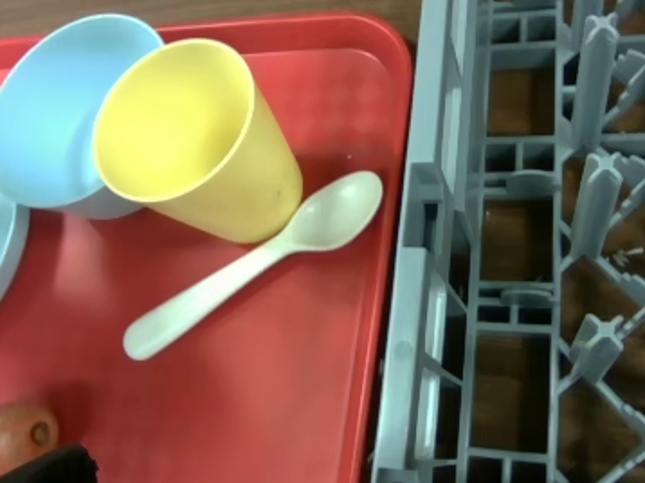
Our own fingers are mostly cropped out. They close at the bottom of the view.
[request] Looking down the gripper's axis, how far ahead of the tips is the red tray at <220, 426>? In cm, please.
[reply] About 15.4 cm.
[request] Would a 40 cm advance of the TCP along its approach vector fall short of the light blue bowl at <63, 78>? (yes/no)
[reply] No.
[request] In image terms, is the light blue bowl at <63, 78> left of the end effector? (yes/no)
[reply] Yes.
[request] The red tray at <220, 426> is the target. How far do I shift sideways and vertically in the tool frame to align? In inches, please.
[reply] 3.0 in left, then 4.8 in down.
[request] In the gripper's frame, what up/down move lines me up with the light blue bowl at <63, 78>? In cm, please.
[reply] 2.6 cm up.
